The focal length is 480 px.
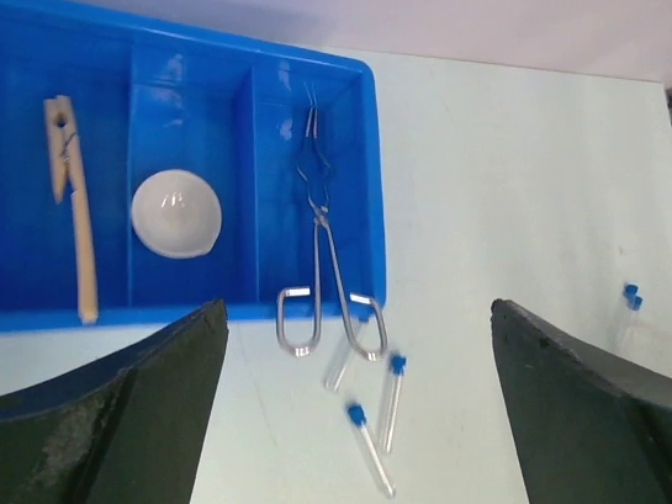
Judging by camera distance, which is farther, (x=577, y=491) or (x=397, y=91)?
(x=397, y=91)

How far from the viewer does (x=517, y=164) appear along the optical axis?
0.54 meters

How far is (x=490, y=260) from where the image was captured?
1.665 feet

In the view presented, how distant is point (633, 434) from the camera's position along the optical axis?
68 millimetres

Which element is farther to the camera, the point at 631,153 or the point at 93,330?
the point at 631,153

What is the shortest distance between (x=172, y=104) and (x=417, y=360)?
0.31 m

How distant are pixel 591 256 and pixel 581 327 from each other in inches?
3.52

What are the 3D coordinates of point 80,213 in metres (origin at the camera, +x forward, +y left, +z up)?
(0.300, 0.154, 0.023)

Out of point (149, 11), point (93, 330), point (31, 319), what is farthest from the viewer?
point (149, 11)

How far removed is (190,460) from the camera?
12.0 centimetres

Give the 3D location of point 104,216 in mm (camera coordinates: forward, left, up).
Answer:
(357, 167, 26)

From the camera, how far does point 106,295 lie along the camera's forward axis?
0.35 m

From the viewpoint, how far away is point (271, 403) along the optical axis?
0.40 meters

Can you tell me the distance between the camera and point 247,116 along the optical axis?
37.6 centimetres

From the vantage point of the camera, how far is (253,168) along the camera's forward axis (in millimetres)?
361

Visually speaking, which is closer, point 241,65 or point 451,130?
point 241,65

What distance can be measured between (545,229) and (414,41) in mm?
258

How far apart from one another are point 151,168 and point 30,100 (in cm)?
8.8

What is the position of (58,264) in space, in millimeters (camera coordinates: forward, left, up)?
(346, 194, -9)

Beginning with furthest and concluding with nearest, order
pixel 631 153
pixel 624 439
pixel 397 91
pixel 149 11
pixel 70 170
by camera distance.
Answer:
1. pixel 631 153
2. pixel 397 91
3. pixel 149 11
4. pixel 70 170
5. pixel 624 439

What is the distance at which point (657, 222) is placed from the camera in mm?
638

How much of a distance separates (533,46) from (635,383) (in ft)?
1.75

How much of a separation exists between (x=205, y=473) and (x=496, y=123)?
45.4cm
